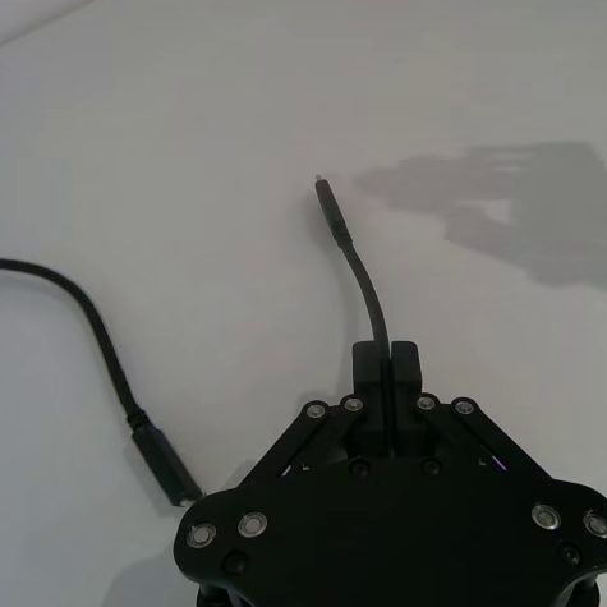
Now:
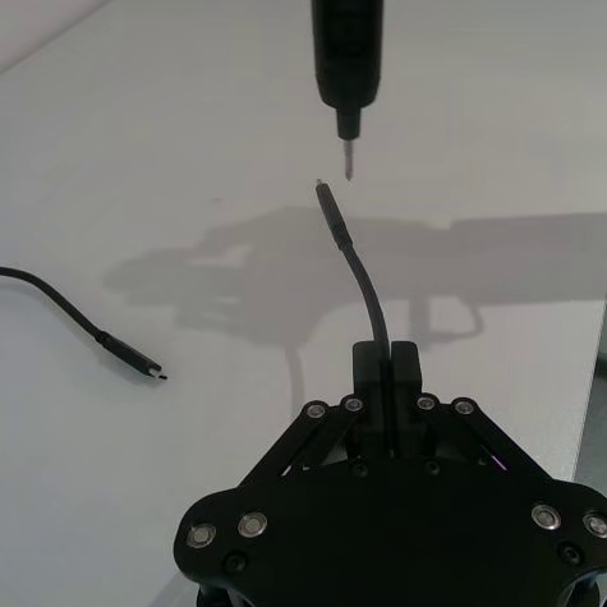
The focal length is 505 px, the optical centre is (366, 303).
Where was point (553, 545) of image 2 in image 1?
on the gripper
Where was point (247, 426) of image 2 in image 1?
hidden
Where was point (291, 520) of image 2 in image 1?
on the gripper
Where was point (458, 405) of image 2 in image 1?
on the gripper
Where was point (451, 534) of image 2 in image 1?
on the gripper
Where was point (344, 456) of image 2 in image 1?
on the gripper
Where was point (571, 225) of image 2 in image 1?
out of view
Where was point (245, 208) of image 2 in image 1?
[367, 188]
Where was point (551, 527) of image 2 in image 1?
on the gripper
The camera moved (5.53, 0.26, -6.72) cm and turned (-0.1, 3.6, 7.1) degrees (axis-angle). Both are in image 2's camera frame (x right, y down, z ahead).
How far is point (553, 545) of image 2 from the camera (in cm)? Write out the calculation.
In image 1: it moves with the camera, so can't triangulate
Estimated depth: about 9.5 cm
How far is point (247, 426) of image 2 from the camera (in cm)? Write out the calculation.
In image 1: hidden, so can't triangulate
Estimated depth: about 23.5 cm
